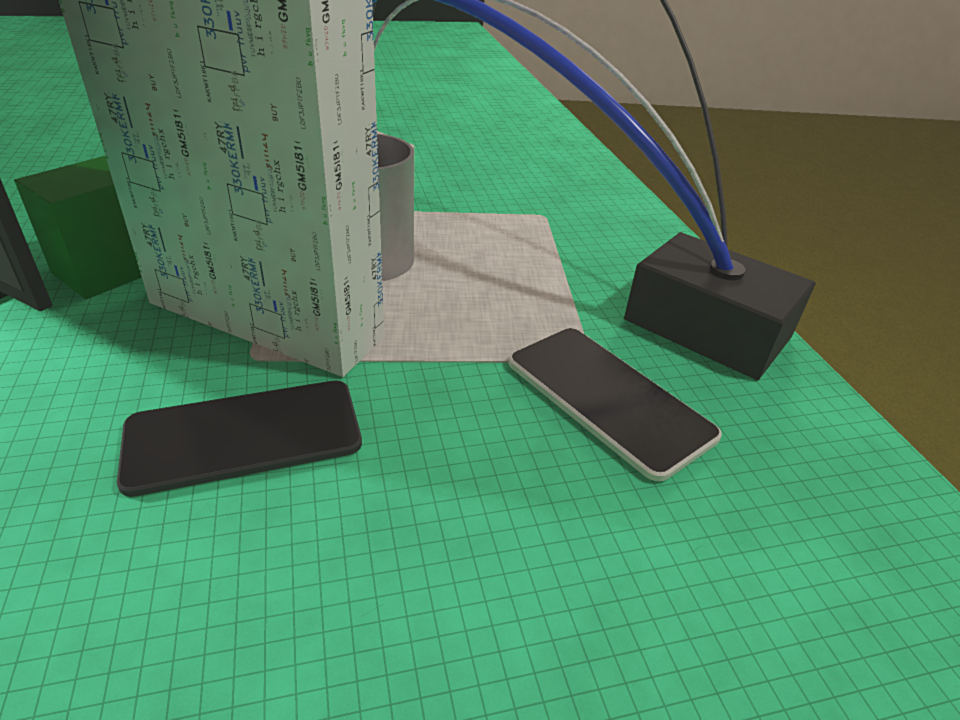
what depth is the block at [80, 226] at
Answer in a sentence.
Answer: Its depth is about 52.6 cm.
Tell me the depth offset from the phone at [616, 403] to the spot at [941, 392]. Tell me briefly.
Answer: Roughly 142.5 cm.
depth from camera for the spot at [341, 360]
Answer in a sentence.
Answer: I'd say 48.4 cm.
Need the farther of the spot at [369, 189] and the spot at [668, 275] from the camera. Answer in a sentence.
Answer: It would be the spot at [668, 275].
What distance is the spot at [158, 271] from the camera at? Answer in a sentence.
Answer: The spot at [158, 271] sits about 52.3 cm away.
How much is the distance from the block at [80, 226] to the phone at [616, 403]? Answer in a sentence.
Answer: They're about 44.4 cm apart.
